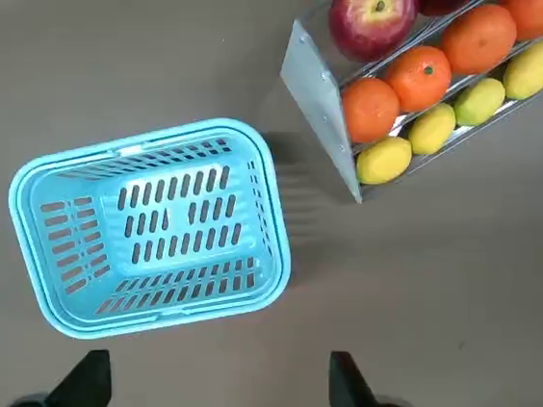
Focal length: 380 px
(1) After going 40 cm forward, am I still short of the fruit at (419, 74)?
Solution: no
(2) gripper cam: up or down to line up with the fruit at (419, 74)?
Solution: up
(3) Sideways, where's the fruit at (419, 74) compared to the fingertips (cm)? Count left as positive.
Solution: -21
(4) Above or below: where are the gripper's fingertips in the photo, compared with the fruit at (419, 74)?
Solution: below
